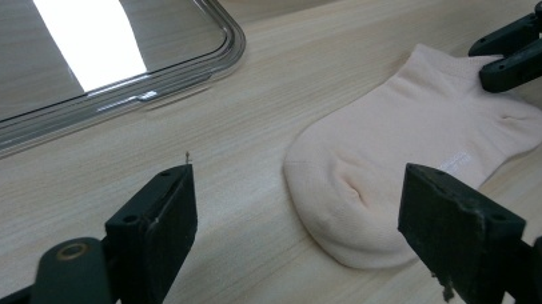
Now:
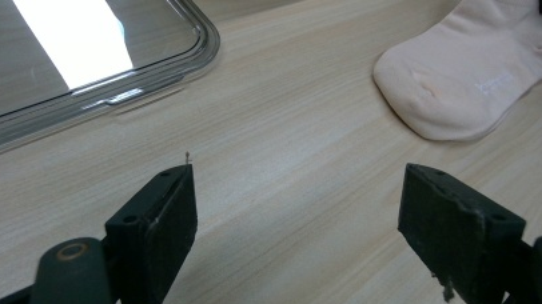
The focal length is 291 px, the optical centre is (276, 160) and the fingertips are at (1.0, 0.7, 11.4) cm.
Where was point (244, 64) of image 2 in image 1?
[270, 65]
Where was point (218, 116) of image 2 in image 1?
[243, 115]
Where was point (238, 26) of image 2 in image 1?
[263, 27]
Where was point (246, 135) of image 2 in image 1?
[271, 134]
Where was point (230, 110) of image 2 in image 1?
[255, 109]
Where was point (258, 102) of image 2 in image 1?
[283, 102]
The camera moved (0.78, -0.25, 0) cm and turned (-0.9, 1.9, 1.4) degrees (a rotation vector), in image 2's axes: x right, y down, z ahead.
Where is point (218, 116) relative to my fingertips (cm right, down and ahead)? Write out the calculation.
In image 1: (243, 115)
Lens distortion: small
Corrected for the turn = (243, 115) rotated by (0.9, -1.9, -1.4) degrees = (232, 111)
Disparity in x = 232 - 218 = 14 px
Pixels from centre = 232 - 276 = -44 px
Depth = (focal length * move right - pixels from centre * move ahead) / disparity = (291 * 0.78 - (-44) * 0) / 14 = (226.98 - 0) / 14 = 226.98 / 14 = 16.2 cm
Right of the camera = (x - centre x) * depth / focal length = (218 - 276) * 16.2 / 291 = -3.2 cm
Down from the camera = (y - centre y) * depth / focal length = (116 - 160) * 16.2 / 291 = -2.4 cm
Offset = (right, down, depth) - fingertips = (-3.2, -2.4, 16.2) - (1.0, 0.7, 11.4) = (-4.2, -3.1, 4.8) cm
Is that point where the fingertips would close? no
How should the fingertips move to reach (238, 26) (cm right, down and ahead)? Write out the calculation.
In image 1: (263, 27)
Lens distortion: small
Corrected for the turn = (263, 27) rotated by (0.9, -1.9, -1.4) degrees = (250, 22)
Disparity in x = 250 - 238 = 12 px
Pixels from centre = 250 - 276 = -26 px
Depth = (focal length * move right - pixels from centre * move ahead) / disparity = (291 * 0.78 - (-26) * 0) / 12 = (226.98 - 0) / 12 = 226.98 / 12 = 18.9 cm
Right of the camera = (x - centre x) * depth / focal length = (238 - 276) * 18.9 / 291 = -2.5 cm
Down from the camera = (y - centre y) * depth / focal length = (26 - 160) * 18.9 / 291 = -8.7 cm
Offset = (right, down, depth) - fingertips = (-2.5, -8.7, 18.9) - (1.0, 0.7, 11.4) = (-3.5, -9.4, 7.5) cm
Is that point where the fingertips would close? no
